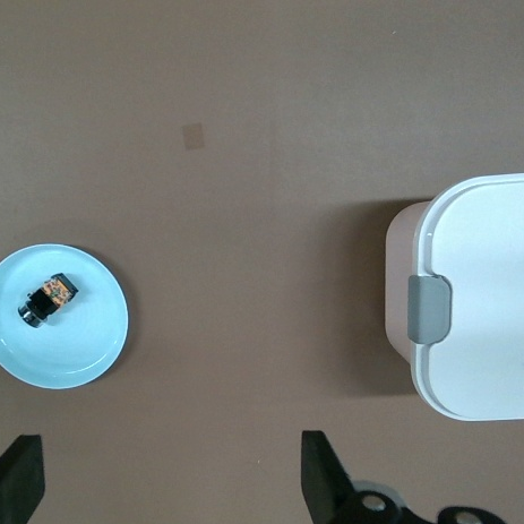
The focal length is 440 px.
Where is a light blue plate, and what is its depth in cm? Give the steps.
Location: (65, 353)
Edge pixels: (53, 245), (53, 388)
Apparent size = 388 − 245 = 143 px
True size ≈ 18.3 cm
Depth = focal length × true size / apparent size = 440 × 18.3 / 143 = 56.3 cm
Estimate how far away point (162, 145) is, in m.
0.530
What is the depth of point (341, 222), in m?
0.545
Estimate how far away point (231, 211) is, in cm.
54.2
